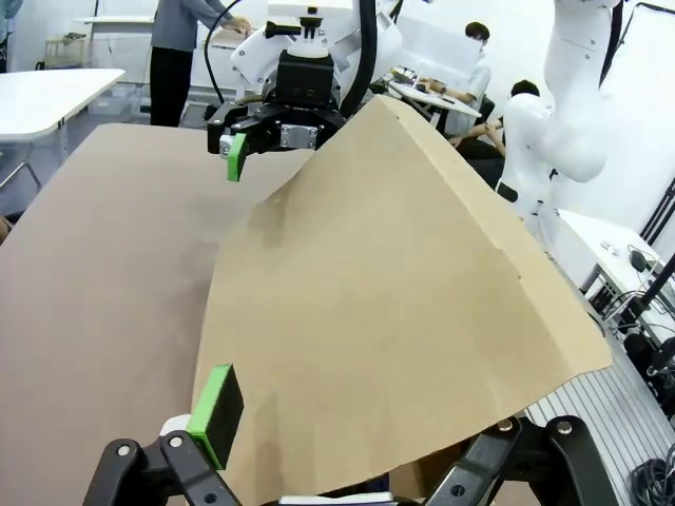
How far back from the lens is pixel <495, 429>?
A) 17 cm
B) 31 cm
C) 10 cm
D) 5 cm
C
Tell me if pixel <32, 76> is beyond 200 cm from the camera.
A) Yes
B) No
B
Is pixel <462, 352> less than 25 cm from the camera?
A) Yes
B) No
A
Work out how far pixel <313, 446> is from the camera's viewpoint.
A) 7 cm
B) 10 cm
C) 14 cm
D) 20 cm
C
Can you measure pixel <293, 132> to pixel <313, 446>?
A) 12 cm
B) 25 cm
B
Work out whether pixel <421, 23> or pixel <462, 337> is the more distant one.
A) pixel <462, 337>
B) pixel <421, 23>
B
